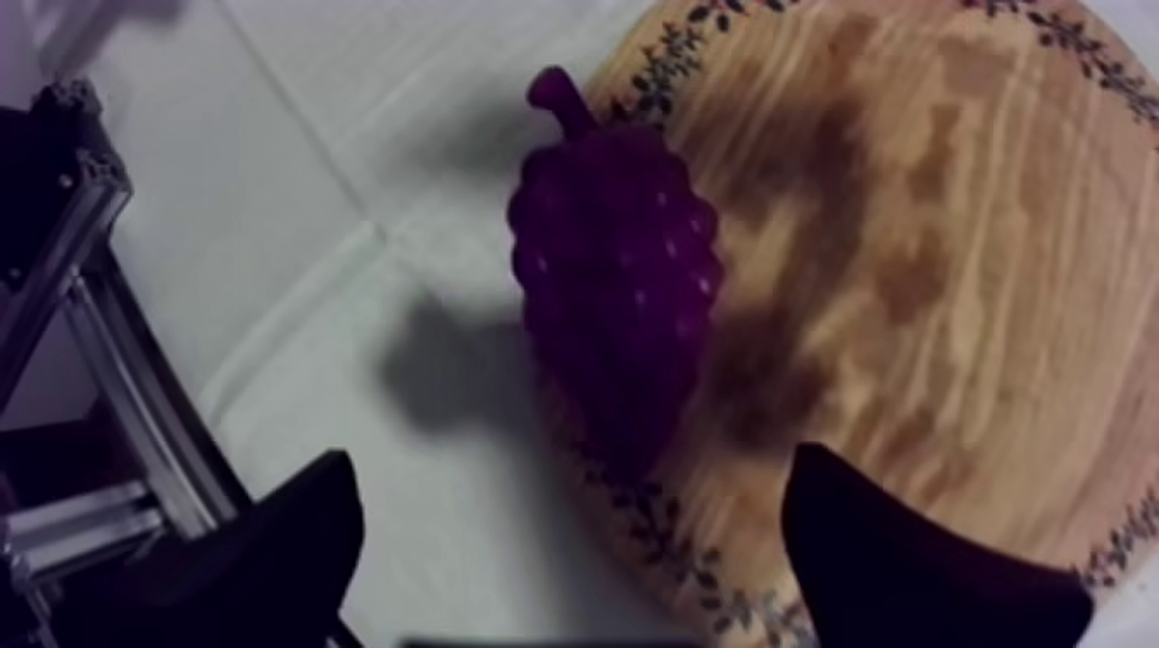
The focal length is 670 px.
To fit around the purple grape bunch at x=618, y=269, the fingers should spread 0.059 m.
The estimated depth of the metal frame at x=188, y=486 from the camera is 0.273 m.
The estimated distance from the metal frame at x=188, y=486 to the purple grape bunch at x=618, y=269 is 0.238 m.
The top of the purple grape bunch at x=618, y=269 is 0.054 m above the table.
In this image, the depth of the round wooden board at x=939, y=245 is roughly 0.227 m.
